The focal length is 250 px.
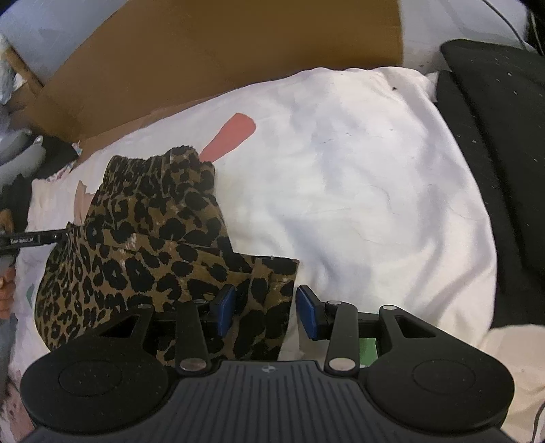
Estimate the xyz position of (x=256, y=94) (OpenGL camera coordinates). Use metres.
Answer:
(-0.013, 0.145, -0.253)

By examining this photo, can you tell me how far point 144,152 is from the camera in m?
0.288

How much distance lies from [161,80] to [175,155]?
196mm

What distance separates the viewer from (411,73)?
0.180 meters

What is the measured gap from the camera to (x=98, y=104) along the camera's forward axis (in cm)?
35.2

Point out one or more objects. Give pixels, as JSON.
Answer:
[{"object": "black cushion", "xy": [504, 136]}]

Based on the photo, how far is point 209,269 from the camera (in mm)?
142

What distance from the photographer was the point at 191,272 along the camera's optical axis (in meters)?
0.143

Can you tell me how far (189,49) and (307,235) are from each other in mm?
258

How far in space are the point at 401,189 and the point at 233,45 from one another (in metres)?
0.226

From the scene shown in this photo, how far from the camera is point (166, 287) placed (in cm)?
14.1

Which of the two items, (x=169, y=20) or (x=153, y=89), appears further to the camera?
(x=153, y=89)

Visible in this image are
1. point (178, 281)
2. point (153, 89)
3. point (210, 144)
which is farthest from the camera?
point (153, 89)

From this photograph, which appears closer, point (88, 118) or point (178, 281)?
point (178, 281)

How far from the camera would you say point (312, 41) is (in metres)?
0.205

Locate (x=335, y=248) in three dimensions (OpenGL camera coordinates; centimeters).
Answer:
(3.8, -1.2, -14.0)

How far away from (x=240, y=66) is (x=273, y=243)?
0.218 metres

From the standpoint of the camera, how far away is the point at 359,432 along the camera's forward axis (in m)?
0.031
